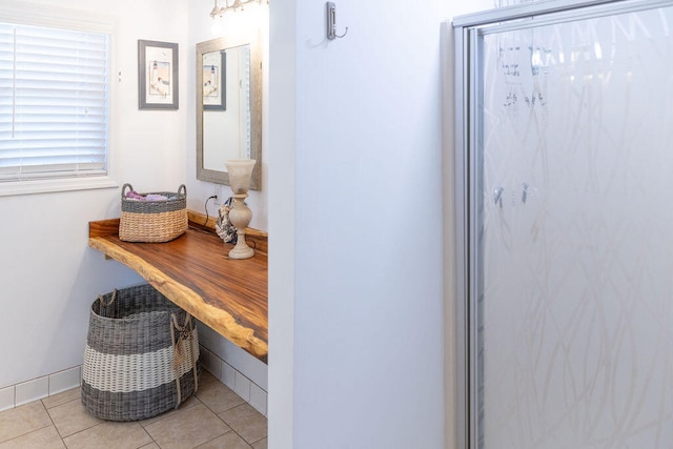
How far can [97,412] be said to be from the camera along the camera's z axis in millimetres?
2305

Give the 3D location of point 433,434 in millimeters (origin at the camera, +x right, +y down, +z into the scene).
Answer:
(291, 628, 1516)

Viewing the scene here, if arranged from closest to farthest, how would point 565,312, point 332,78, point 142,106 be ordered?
point 332,78, point 565,312, point 142,106

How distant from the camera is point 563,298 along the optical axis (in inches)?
52.9

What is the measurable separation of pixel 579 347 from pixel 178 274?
55.1 inches

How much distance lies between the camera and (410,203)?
1.37 meters

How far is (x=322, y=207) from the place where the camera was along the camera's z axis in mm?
1143

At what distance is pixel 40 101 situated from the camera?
2402 mm

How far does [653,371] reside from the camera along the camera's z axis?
122cm

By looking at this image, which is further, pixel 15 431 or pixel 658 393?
pixel 15 431

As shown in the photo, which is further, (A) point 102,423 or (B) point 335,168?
(A) point 102,423

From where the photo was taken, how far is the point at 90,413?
7.72 feet

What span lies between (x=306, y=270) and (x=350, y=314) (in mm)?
190

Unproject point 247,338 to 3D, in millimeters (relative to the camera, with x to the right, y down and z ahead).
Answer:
(-243, 311, 1390)

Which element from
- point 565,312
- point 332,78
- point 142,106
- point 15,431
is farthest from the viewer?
point 142,106

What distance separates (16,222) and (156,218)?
632 mm

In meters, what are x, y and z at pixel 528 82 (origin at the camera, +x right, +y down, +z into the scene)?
(0.52, -0.38, 1.36)

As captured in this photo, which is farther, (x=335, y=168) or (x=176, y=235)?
(x=176, y=235)

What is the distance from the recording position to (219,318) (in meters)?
1.52

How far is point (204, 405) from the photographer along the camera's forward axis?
2471 millimetres

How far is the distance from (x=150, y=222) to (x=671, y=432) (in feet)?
7.09

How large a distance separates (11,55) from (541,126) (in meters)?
2.29

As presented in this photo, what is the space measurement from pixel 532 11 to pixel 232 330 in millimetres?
1165
